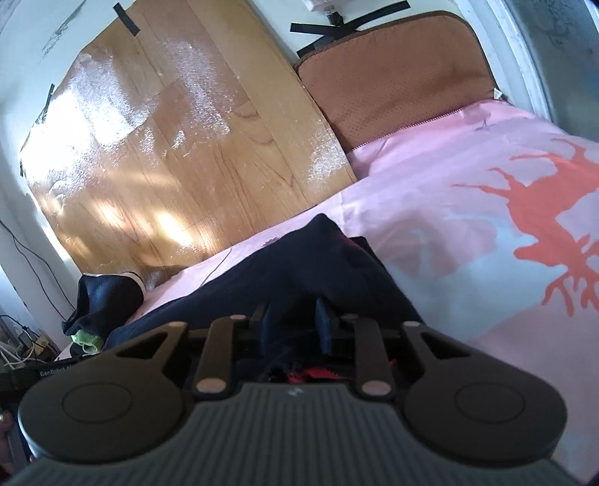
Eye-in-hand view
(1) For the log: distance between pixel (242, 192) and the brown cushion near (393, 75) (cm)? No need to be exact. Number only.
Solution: 37
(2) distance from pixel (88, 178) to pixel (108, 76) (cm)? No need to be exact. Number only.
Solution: 26
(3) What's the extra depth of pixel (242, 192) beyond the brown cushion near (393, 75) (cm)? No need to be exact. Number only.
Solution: 13
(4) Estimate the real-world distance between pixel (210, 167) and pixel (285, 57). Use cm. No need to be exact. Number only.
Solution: 26
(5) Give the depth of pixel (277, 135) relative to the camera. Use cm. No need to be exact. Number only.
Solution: 48
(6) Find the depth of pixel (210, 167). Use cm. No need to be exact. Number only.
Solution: 53
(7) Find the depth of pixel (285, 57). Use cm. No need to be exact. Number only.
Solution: 42
